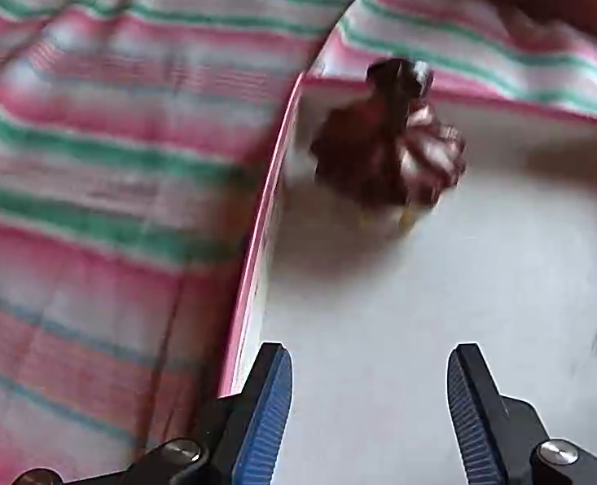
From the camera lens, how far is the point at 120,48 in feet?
0.991

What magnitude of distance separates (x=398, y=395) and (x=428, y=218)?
0.083 m

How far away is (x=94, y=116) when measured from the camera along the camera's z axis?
0.264 meters

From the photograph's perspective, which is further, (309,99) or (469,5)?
(469,5)

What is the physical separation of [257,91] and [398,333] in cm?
15.9

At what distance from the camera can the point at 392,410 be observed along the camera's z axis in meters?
0.165

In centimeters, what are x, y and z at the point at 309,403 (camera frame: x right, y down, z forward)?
(0.3, 5.6, 16.8)

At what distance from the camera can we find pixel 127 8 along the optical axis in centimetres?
32.9

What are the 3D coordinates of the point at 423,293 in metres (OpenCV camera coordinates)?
(0.049, 0.020, 0.193)

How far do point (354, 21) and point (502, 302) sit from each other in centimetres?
21.1

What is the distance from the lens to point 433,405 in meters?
0.166

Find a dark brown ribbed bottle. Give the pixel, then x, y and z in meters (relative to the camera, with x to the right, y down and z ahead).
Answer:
[390, 141], at (0.035, -0.039, 0.189)

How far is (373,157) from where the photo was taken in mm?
189

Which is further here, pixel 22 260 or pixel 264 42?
pixel 264 42

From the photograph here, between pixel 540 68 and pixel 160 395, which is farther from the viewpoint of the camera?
pixel 540 68

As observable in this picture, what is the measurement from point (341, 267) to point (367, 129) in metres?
0.056

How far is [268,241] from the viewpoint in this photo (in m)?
0.193

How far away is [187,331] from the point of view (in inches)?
7.34
